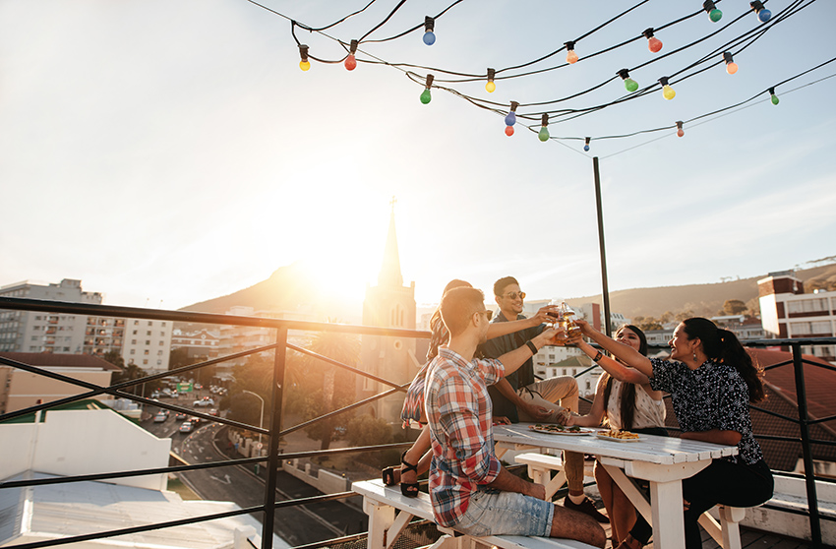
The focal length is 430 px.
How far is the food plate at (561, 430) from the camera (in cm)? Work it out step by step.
Endpoints: (528, 428), (593, 431)
Physical span ≈ 35.5 cm
Apparent span = √((593 − 528)² + (431 − 428)²) = 65 px
Distance from the camera = focal length × physical span ÷ apparent span = 430 × 35.5 ÷ 65 = 234.8 cm
